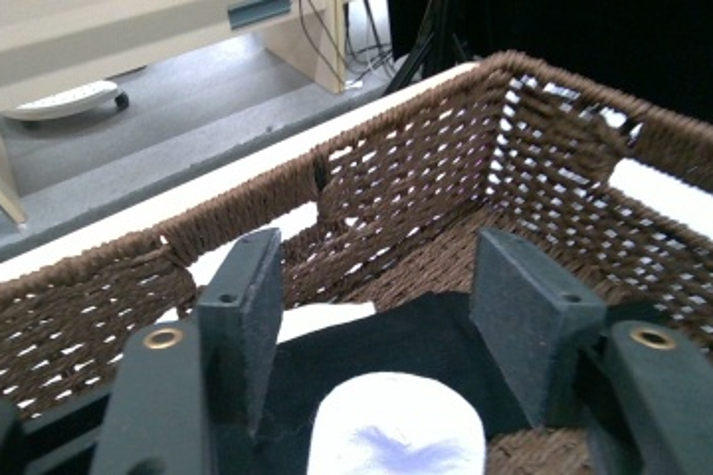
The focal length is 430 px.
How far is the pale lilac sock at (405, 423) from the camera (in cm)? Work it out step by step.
True size ≈ 7.8 cm
Opposite edges: (313, 423), (482, 423)
Size in the image = 482 − 313 = 169 px
Depth = focal length × true size / size in the image = 430 × 7.8 / 169 = 19.8 cm
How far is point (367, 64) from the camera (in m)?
1.786
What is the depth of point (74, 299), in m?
0.183
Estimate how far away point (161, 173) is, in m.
1.457
